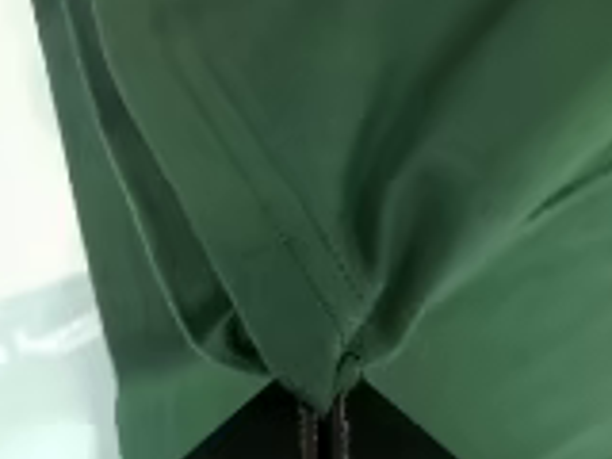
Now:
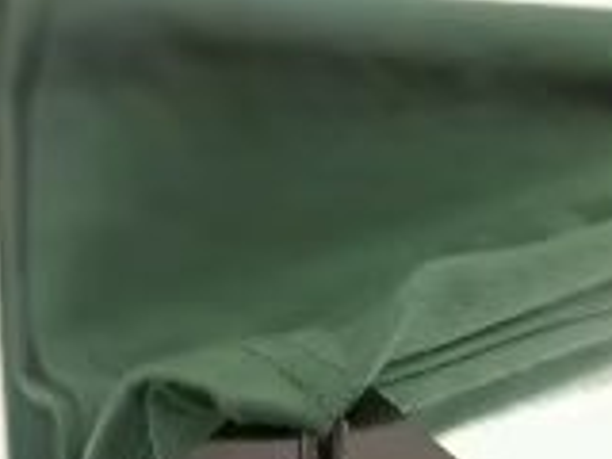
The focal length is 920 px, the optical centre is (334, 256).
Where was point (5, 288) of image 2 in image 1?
[60, 100]
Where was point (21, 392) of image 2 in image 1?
[86, 201]
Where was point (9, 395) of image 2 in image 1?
[76, 203]
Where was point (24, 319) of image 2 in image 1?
[82, 131]
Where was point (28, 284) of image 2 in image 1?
[83, 96]
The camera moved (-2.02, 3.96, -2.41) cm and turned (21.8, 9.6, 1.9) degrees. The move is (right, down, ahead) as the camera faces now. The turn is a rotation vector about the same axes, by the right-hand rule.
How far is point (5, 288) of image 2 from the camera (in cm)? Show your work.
In image 1: (60, 100)
Lens distortion: small
Without the rotation = (60, 100) rotated by (-21.8, -9.6, -1.9) degrees = (-124, 470)
Parallax in y = 470 - 288 = 182 px
Pixels from centre = 470 - 256 = 214 px
Depth = (focal length × move down - pixels from centre × move ahead) / parallax = (920 × 3.96 - 214 × (-2.41)) / 182 = (3643.2 - (-515.74)) / 182 = 4158.94 / 182 = 22.9 cm
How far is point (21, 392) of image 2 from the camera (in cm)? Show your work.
In image 1: (86, 201)
Lens distortion: small
Without the rotation = (86, 201) rotated by (-21.8, -9.6, -1.9) degrees = (-106, 583)
Parallax in y = 583 - 392 = 191 px
Pixels from centre = 583 - 256 = 327 px
Depth = (focal length × move down - pixels from centre × move ahead) / parallax = (920 × 3.96 - 327 × (-2.41)) / 191 = (3643.2 - (-788.07)) / 191 = 4431.27 / 191 = 23.2 cm
